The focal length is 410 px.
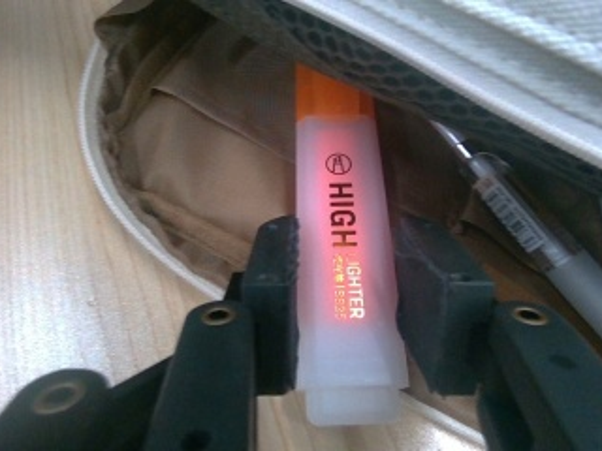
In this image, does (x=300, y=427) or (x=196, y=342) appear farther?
(x=300, y=427)

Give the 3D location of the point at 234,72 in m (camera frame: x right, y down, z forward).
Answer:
(-0.023, -0.053, 0.142)

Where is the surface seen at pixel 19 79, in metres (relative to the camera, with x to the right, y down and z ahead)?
(-0.105, -0.054, 0.154)

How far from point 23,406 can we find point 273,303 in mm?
37

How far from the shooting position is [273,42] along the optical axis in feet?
0.33

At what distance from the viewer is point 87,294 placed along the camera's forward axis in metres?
0.12

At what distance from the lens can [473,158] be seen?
0.395 ft

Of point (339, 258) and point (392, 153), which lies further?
point (392, 153)

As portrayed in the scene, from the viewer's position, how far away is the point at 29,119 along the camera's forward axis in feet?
0.48

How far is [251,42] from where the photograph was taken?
147 mm

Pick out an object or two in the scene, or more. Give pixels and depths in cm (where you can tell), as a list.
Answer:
- orange highlighter (341, 217): 9.2 cm
- clear pen (523, 233)

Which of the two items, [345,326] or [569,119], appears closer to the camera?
[569,119]

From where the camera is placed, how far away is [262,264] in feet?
0.25

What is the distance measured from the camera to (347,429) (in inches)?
4.20

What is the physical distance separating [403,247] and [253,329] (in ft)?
0.12

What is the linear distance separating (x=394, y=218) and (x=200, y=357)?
0.08 metres

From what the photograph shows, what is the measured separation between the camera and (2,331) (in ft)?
0.38
